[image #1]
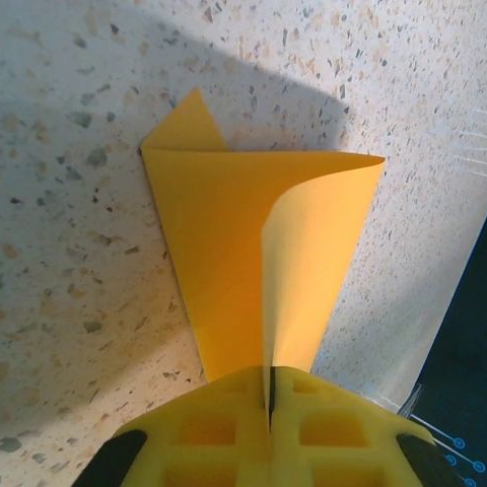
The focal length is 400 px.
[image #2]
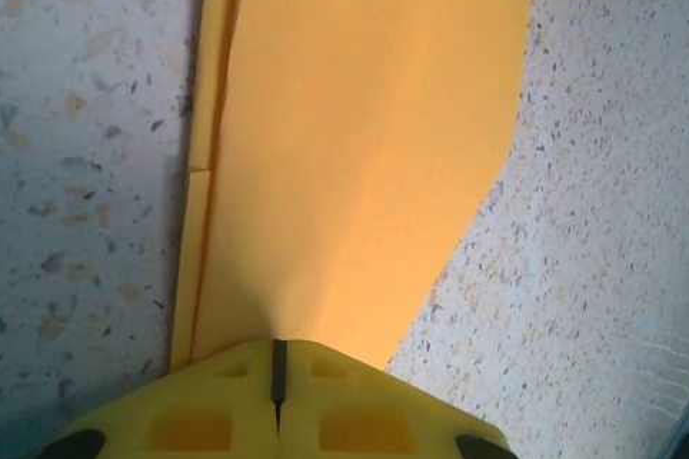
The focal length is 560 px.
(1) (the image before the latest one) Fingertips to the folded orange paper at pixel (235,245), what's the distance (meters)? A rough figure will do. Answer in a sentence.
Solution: Measured at the fingertips, my distance to the folded orange paper at pixel (235,245) is 0.03 m.
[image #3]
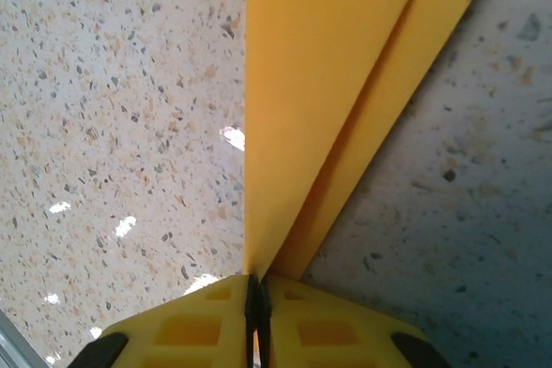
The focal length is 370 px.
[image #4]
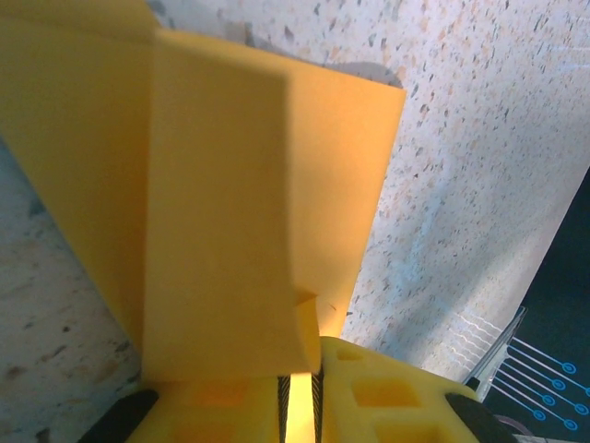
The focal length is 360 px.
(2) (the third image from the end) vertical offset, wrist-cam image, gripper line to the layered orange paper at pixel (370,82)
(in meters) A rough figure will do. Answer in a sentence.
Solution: Aligning the fingers with the layered orange paper at pixel (370,82), as seen in the wrist camera, takes a vertical move of 0.04 m up.
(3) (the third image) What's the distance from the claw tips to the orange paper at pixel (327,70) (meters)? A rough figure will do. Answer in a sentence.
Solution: The separation between the fingertips and the orange paper at pixel (327,70) measures 0.06 m.
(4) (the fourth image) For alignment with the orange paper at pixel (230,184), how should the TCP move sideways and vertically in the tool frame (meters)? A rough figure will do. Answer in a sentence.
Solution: The end effector points straight at the orange paper at pixel (230,184) after shifting 0.01 m to the left and 0.05 m up.
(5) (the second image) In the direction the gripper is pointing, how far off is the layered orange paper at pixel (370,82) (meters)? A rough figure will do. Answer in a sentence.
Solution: Moving straight along its axis, the tool tip reaches the level of the layered orange paper at pixel (370,82) after 0.03 m.
